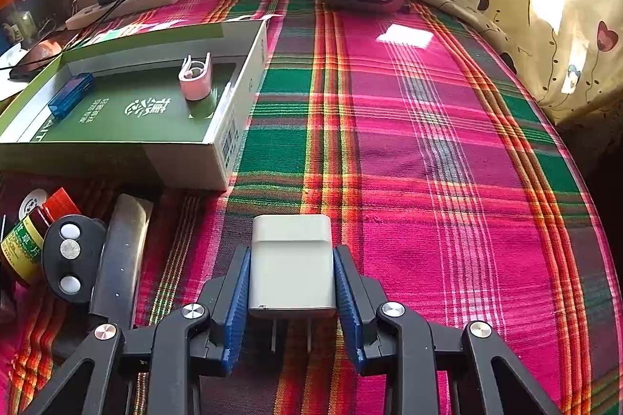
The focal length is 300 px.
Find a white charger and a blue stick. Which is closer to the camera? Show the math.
White charger: pixel (292, 266), depth ≈ 10.9 cm
Blue stick: pixel (71, 93), depth ≈ 21.3 cm
Comparison: 10.9 < 21.3
Answer: white charger
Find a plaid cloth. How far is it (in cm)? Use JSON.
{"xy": [435, 127], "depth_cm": 18.1}
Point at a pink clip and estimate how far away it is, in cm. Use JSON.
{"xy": [195, 79], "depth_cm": 19.3}
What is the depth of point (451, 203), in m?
0.14
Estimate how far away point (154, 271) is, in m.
0.13
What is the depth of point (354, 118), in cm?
18.7
